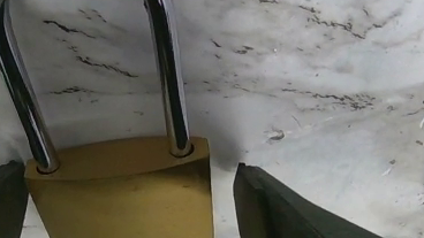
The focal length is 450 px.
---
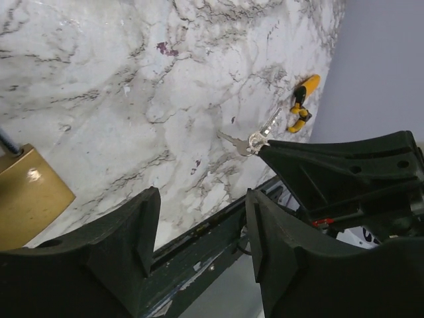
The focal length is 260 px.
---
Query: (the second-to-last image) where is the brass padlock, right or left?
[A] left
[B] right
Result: [A] left
